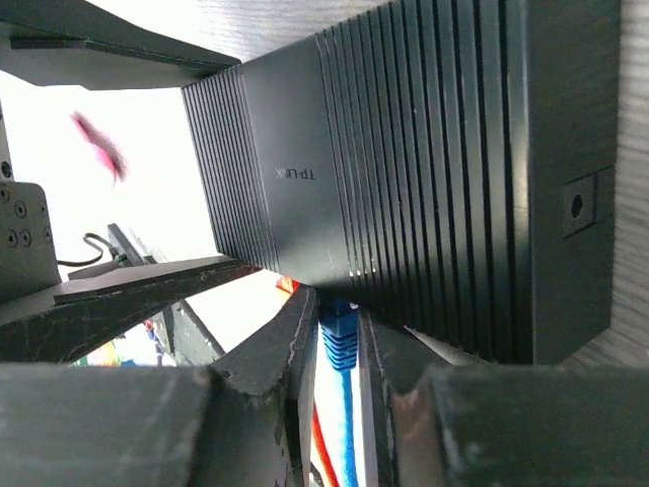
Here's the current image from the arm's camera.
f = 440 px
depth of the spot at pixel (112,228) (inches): 21.1
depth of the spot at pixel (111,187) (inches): 17.1
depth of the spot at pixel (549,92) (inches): 2.5
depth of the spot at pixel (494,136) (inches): 2.6
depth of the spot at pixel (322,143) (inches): 4.2
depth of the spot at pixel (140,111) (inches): 12.7
